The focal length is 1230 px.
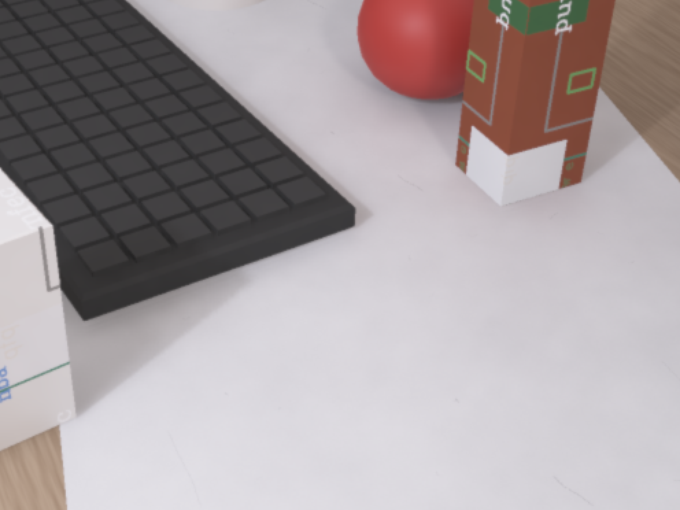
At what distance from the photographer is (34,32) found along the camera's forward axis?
2.139 ft

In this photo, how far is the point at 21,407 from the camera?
0.427 metres

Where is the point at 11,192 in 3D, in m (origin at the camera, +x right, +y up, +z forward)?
(-0.110, 0.021, 0.406)

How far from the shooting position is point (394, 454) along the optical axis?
0.440 metres

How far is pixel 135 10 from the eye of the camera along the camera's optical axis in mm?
682

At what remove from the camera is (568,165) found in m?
0.572

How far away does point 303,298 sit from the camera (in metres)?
0.508

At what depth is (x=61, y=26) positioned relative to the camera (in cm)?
65.9

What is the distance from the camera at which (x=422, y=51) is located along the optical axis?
1.963 feet

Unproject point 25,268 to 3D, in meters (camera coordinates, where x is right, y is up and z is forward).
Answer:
(-0.103, -0.004, 0.396)

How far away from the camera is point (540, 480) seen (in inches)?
17.08

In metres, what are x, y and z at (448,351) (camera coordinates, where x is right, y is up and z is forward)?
(0.043, -0.038, 0.485)
